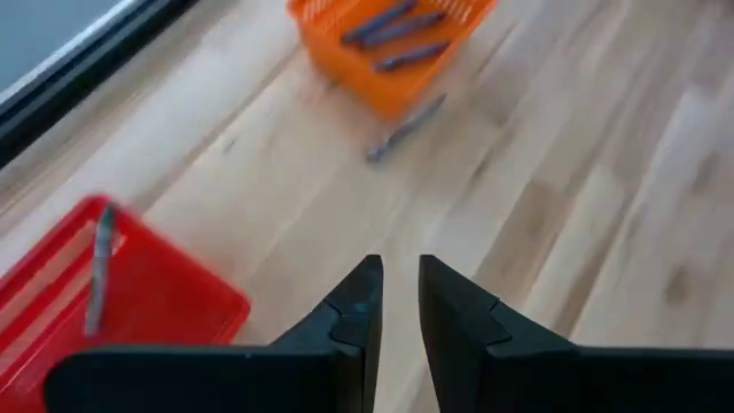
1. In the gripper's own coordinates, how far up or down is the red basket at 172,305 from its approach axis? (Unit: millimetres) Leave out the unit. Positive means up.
-89
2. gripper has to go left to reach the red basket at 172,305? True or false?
true
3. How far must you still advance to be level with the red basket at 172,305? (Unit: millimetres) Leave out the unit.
113
